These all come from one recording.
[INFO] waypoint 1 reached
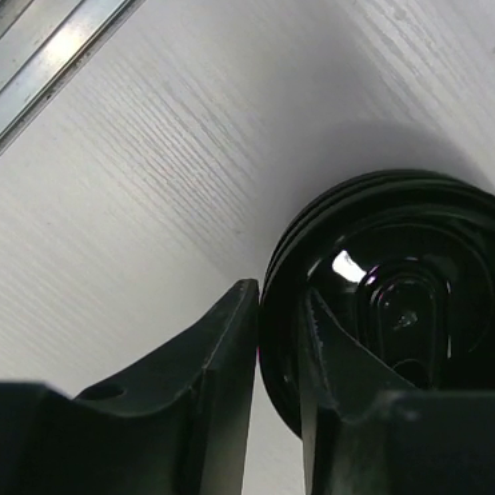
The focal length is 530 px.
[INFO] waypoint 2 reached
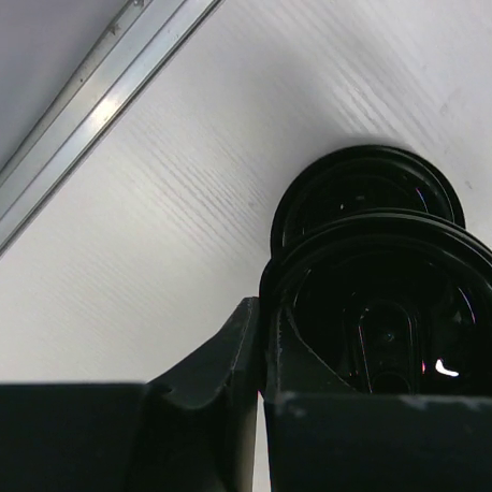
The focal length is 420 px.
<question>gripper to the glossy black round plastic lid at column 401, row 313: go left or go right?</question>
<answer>Right.</answer>
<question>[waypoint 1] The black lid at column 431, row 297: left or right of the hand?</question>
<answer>Right.</answer>
